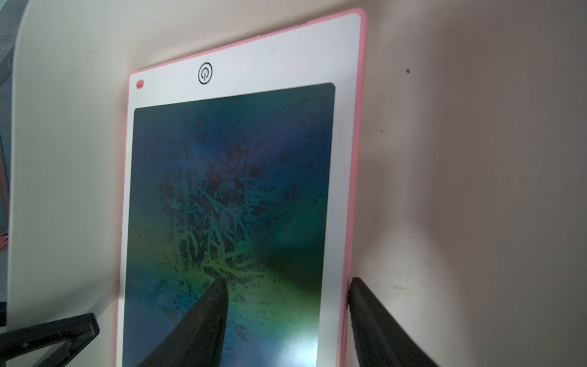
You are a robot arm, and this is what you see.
foreground pick, the spot at pixel (245, 94) vs the spot at pixel (133, 64): The spot at pixel (245, 94).
further back: the spot at pixel (400, 268) or the spot at pixel (113, 222): The spot at pixel (113, 222).
far object the spot at pixel (160, 186) vs the spot at pixel (410, 179): The spot at pixel (160, 186).
